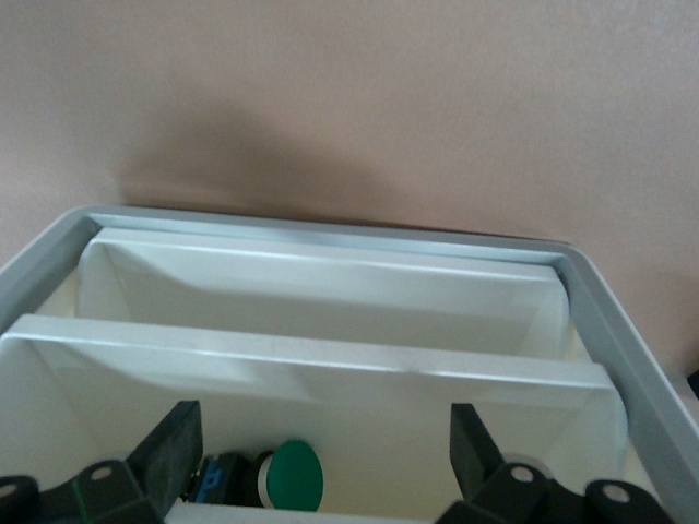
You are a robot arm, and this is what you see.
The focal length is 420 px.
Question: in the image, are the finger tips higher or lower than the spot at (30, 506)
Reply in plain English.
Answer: The finger tips are higher in the image.

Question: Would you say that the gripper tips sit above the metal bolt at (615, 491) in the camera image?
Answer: Yes.

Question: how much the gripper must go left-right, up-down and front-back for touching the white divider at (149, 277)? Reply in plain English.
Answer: You'd move 10.4 centimeters to the left, 4.9 centimeters up and 7.7 centimeters forward.

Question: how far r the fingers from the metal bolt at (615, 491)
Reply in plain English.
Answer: It measures 9.9 centimeters.

